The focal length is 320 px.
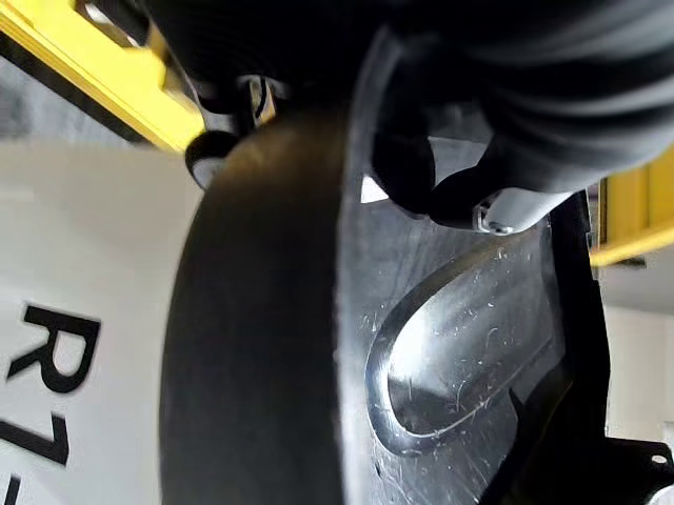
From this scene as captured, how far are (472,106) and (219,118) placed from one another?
7.1 centimetres

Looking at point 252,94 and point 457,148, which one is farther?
point 457,148

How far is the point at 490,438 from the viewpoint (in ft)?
0.61

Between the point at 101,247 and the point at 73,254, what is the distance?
20mm

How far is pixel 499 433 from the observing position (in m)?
0.20

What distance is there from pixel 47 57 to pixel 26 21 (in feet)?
0.18

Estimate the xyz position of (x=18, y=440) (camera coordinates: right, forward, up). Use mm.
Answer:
(-190, 175, -104)

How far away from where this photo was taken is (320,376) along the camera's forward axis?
0.05m

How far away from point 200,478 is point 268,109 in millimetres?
84

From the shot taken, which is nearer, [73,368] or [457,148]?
[457,148]

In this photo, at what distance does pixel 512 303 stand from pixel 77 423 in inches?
9.97

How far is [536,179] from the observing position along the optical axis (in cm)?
6.8

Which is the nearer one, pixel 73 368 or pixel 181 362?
pixel 181 362

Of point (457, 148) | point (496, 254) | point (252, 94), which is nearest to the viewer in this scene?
point (252, 94)

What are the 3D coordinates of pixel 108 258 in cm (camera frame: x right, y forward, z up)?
(-14.5, 19.1, 0.1)

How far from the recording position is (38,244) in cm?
19.9

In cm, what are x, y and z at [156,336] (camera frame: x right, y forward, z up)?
(-10.7, 17.6, -4.3)

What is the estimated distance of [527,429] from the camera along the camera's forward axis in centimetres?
22.1

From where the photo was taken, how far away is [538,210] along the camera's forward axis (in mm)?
85

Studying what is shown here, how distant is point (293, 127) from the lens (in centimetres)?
6.5

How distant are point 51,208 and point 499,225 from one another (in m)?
0.26

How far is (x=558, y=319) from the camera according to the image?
0.23 meters

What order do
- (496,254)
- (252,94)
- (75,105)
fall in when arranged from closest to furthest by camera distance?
1. (252,94)
2. (496,254)
3. (75,105)
